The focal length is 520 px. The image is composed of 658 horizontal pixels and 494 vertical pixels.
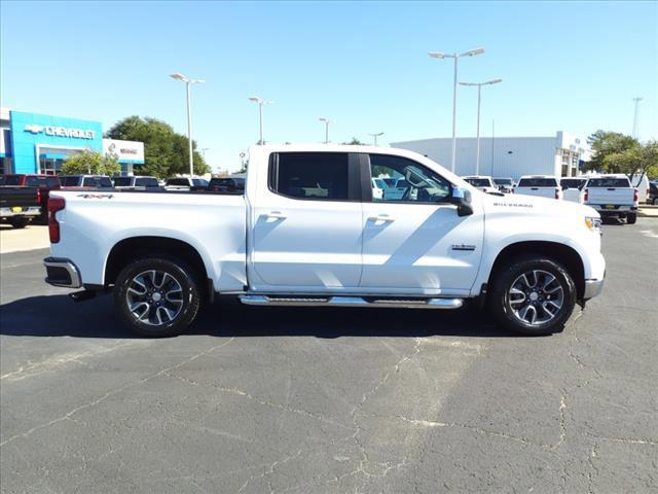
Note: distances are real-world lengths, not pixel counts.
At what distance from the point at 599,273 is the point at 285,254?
3.24 m

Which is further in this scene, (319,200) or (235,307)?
(235,307)

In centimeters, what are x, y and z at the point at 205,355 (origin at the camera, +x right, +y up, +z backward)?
(-118, -103, -495)

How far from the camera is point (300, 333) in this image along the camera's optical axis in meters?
5.52

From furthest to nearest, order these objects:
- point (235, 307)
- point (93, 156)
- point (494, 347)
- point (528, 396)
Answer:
1. point (93, 156)
2. point (235, 307)
3. point (494, 347)
4. point (528, 396)

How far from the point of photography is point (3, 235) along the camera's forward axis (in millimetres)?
15594

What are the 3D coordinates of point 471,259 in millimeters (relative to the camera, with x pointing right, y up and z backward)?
(1441, -130, -5277)

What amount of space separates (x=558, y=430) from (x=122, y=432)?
9.59 ft

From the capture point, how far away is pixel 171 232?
5.28 meters

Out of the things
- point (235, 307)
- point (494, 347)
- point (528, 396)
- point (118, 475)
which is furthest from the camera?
point (235, 307)

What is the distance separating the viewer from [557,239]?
5.25 meters

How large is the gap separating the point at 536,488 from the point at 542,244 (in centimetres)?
306

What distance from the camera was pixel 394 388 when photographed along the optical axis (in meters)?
4.16

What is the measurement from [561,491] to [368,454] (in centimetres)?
109

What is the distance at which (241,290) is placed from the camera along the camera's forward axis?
5.43m

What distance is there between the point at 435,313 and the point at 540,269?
1.49 m

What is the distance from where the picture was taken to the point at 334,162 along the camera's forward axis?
543 centimetres

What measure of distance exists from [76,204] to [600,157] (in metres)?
71.4

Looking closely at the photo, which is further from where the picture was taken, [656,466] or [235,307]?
[235,307]

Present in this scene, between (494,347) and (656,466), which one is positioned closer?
(656,466)

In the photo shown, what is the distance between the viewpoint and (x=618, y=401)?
154 inches

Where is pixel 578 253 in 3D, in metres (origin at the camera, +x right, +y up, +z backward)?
(2.55, -0.07, -5.33)

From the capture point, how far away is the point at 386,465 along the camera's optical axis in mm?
3096
